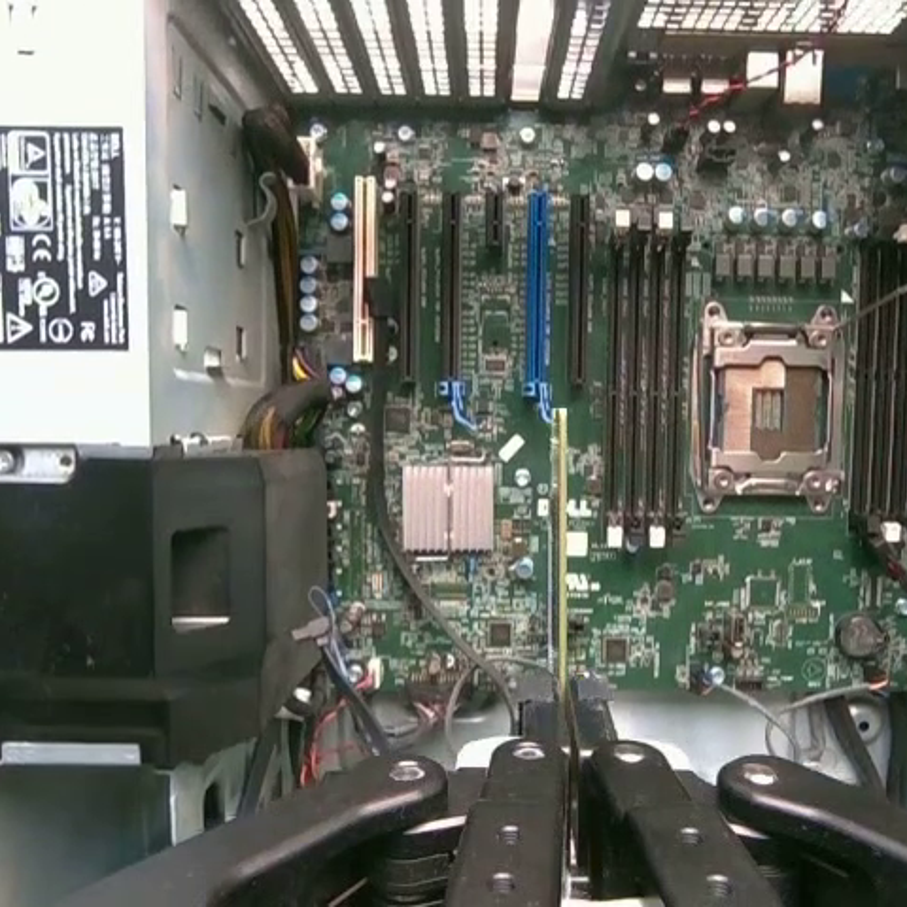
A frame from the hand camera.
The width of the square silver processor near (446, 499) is 1.7 inches.
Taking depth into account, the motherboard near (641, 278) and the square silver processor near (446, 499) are 5.6 inches apart.
